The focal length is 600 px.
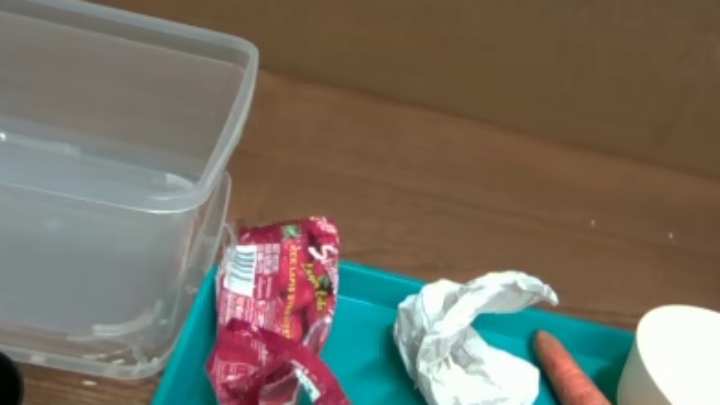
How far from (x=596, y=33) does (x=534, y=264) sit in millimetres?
267

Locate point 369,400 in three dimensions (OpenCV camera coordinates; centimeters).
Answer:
(0.4, 9.9, 29.4)

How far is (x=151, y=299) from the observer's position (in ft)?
0.825

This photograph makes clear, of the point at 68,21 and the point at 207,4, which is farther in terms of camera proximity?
the point at 207,4

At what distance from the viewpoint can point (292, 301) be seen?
30.5 cm

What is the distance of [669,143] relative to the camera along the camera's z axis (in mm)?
646

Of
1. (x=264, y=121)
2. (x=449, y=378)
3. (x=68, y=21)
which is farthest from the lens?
(x=264, y=121)

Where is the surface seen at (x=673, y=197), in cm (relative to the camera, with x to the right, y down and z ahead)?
(30.6, -0.5, 60.1)

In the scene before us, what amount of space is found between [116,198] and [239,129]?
0.078 meters

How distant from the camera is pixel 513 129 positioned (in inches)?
25.19

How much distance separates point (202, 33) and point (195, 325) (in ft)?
0.594

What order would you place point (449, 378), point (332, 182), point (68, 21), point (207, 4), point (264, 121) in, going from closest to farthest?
point (449, 378) → point (68, 21) → point (332, 182) → point (264, 121) → point (207, 4)

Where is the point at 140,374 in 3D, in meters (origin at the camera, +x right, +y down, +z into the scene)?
(-0.103, 0.081, 0.269)

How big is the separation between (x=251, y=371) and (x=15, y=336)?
0.361 ft

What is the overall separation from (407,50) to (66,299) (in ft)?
1.419

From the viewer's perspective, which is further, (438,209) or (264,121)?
(264,121)

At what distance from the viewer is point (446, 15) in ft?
1.899

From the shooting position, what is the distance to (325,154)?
0.497 metres

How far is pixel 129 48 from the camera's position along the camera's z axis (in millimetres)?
365

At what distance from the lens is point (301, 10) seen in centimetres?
57.9

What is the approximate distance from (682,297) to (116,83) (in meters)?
0.431

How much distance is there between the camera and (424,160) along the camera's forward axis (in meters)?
0.533

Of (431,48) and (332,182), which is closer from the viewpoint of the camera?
(332,182)
